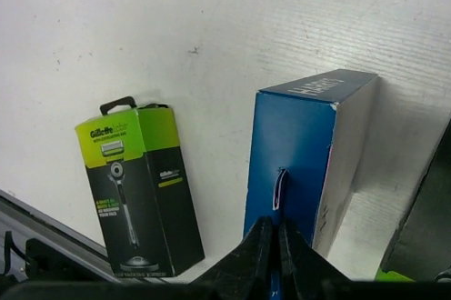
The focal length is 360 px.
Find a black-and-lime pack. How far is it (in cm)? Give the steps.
Location: (131, 151)
Edge pixels: (119, 100), (163, 276)
Size in the image = √((163 − 119)² + (276 − 100)²) = 181 px
Actual size ≈ 20.1 cm
Distance from the camera = focal length × actual size ÷ size in the image = 360 × 20.1 ÷ 181 = 40.0 cm
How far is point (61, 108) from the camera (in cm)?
48.7
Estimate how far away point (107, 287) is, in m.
0.033
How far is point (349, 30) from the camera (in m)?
0.318
